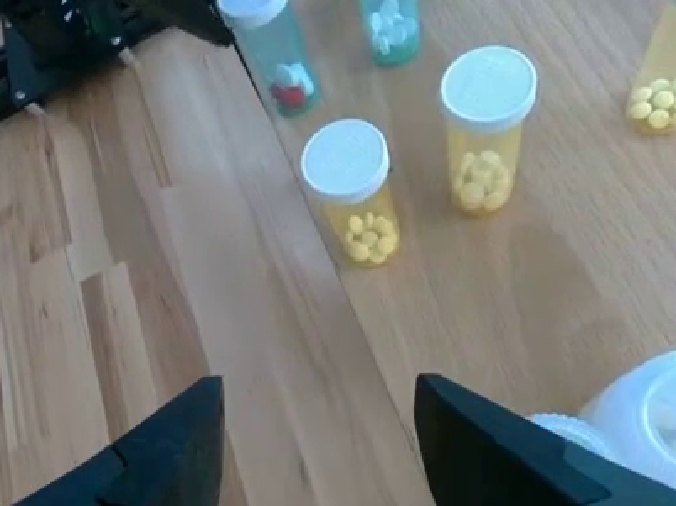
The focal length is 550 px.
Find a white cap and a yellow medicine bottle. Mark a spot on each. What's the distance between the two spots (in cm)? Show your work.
White cap: pixel (488, 91), depth ≈ 15.6 cm
Yellow medicine bottle: pixel (345, 150), depth ≈ 16.4 cm
Gap in the image plane ≈ 4.3 cm
Depth gap = 16.4 - 15.6 = 0.8 cm
Total distance = √(gap in the image plane² + depth gap²) = √(4.3² + 0.8²) = 4.4 cm
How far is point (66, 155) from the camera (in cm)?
50.1
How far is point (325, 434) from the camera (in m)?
0.346
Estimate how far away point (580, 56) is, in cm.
21.4
